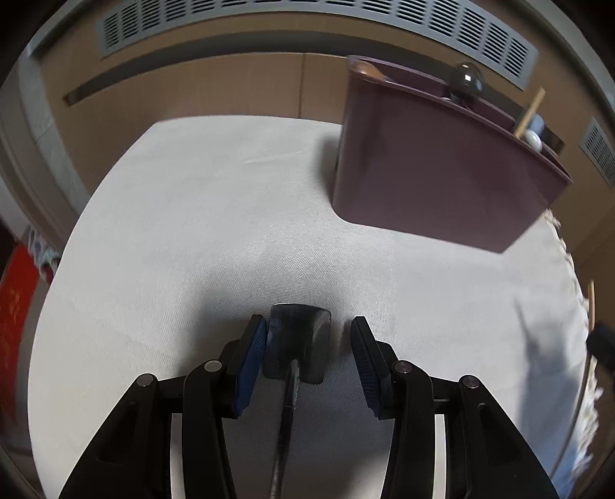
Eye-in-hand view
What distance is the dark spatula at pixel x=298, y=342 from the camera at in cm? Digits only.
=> 11.0
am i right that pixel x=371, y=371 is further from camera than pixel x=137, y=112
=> no
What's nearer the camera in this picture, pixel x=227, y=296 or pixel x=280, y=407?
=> pixel x=280, y=407
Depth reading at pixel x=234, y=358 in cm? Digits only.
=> 8.1
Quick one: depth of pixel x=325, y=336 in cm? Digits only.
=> 11.5
